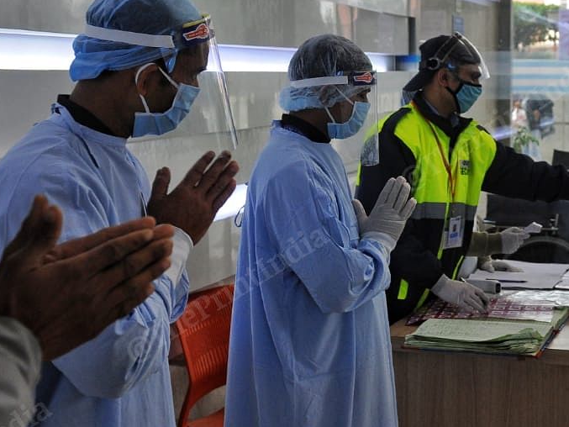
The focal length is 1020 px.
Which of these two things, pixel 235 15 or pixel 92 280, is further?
pixel 235 15

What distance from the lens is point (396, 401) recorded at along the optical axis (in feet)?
9.25

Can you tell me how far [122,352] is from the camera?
1554 mm

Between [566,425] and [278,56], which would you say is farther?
[278,56]

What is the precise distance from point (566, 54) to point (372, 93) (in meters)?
3.22

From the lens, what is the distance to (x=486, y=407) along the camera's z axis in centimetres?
287

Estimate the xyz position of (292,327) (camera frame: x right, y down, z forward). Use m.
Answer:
(0.02, 0.28, 2.47)

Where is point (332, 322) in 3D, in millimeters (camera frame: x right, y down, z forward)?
(117, 265, 2470)

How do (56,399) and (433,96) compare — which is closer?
(56,399)

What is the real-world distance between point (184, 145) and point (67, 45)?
0.39 meters

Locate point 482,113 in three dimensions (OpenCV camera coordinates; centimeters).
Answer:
(112, -57, 572)

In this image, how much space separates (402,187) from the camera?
2.57 meters

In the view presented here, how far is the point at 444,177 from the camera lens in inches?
124

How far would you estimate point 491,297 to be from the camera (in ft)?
10.4

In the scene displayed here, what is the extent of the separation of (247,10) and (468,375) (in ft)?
4.76

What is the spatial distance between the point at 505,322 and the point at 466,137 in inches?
28.0

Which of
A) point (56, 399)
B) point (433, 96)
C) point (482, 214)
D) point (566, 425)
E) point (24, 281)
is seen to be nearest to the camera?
point (24, 281)

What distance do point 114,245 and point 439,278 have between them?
6.68 feet

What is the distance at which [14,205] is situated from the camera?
5.21 feet

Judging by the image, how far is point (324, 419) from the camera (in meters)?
2.48

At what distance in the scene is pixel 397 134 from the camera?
311cm

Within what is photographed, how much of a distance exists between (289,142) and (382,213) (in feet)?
0.99

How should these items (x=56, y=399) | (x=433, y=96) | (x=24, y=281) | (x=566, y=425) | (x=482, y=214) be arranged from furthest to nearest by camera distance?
(x=482, y=214)
(x=433, y=96)
(x=566, y=425)
(x=56, y=399)
(x=24, y=281)
